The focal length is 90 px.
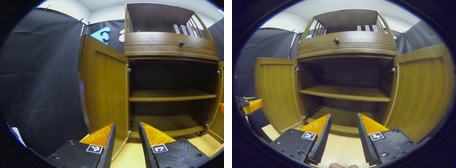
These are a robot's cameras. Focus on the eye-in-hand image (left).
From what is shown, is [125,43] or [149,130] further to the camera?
[125,43]

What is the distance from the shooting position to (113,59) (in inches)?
10.83

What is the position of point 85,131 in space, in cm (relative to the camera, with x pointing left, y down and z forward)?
(34.1, 61.3, 87.1)

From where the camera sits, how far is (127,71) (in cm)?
37.8

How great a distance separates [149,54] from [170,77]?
17.83 inches

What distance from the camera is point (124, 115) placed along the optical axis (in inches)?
15.23

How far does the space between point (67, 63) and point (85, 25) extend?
0.660 meters

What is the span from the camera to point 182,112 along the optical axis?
59.4 cm

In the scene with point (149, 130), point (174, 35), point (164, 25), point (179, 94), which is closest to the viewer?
point (149, 130)

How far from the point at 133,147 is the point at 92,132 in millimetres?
422

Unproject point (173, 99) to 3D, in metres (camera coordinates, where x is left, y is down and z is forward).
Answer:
(-0.278, 0.080, 0.327)

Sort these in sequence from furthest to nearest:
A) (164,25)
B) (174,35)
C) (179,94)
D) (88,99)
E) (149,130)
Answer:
1. (164,25)
2. (179,94)
3. (174,35)
4. (88,99)
5. (149,130)

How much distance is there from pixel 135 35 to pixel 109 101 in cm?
35.4

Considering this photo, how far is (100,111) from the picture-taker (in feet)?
0.714

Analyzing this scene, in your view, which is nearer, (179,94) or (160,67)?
(179,94)

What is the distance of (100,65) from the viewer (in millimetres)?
215

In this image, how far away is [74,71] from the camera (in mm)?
826

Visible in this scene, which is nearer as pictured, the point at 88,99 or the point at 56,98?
the point at 88,99

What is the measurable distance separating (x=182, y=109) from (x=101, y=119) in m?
0.783

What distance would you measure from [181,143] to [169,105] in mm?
740

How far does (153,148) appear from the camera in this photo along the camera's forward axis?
0.055 m

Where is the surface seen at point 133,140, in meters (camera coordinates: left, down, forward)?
(-0.121, 0.432, 0.472)

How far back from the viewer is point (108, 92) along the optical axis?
0.258m
